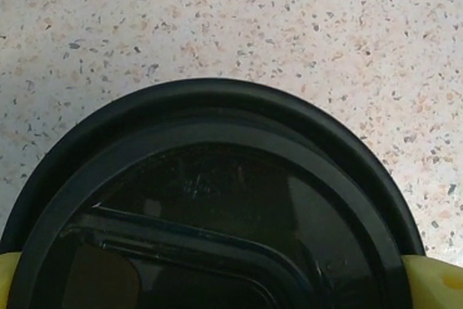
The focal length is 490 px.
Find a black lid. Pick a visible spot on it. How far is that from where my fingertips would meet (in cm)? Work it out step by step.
Where the fingertips would meet: at (213, 283), depth ≈ 9.3 cm
Black lid: at (220, 236), depth ≈ 8.3 cm
Forward = object depth - fingertip depth = 8.3 - 9.3 = -1.0 cm
Right of the fingertips ≈ 0.1 cm
Down from the fingertips ≈ -1.2 cm
Total distance = sqrt(forward^2 + right^2 + down^2) = sqrt((-1.0)^2 + 0.1^2 + (-1.2)^2) = 1.6 cm
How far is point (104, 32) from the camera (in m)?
0.231
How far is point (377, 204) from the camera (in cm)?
9.3
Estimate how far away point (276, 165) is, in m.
0.085
